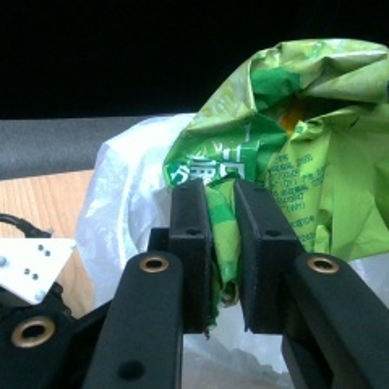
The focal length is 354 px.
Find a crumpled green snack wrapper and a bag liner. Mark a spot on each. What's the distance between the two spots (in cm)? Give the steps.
Crumpled green snack wrapper: at (341, 153), depth ≈ 11.4 cm
Bag liner: at (123, 201), depth ≈ 17.3 cm
Offset across the image ≈ 8.2 cm
Depth offset = 17.3 - 11.4 = 5.9 cm
Total distance = sqrt(offset across the image^2 + depth offset^2) = sqrt(8.2^2 + 5.9^2) = 10.1 cm
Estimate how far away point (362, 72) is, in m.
0.100
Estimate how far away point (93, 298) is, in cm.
39.1
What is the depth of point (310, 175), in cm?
10.9
